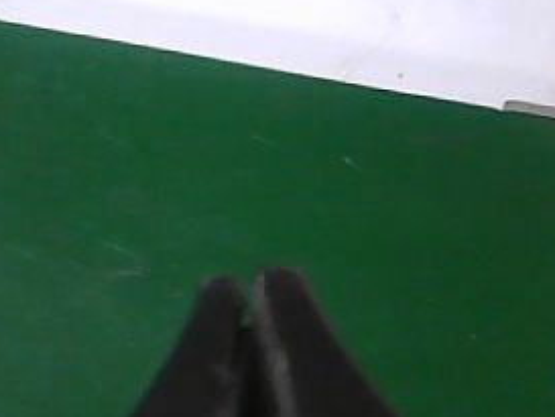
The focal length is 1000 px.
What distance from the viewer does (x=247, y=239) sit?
1.078ft

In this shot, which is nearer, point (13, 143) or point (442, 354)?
point (442, 354)

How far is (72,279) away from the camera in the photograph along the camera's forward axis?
1.045 feet

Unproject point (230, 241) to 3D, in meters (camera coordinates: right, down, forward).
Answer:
(-0.015, 0.010, 0.328)

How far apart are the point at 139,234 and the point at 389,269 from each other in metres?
0.08

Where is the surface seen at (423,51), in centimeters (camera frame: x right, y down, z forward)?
(6.7, -7.1, 45.4)

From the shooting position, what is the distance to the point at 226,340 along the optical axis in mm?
96

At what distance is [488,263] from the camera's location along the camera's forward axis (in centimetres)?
33.1

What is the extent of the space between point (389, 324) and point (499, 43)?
190 mm

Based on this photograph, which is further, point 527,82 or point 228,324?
point 527,82

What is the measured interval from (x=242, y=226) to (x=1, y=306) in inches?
3.14

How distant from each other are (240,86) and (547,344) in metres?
0.13

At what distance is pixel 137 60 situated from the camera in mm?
356

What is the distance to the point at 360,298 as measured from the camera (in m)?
0.32

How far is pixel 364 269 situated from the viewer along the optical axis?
327mm

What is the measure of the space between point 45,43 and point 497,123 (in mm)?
164

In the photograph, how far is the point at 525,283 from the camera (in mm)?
329

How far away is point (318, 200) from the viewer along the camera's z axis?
33.6 cm

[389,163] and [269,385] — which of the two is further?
[389,163]

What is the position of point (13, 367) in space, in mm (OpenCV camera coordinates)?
(-79, 47, 305)

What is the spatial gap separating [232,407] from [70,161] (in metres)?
0.26

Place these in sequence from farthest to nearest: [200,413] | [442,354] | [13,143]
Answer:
[13,143] > [442,354] > [200,413]

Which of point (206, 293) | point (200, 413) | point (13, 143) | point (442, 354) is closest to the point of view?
point (200, 413)
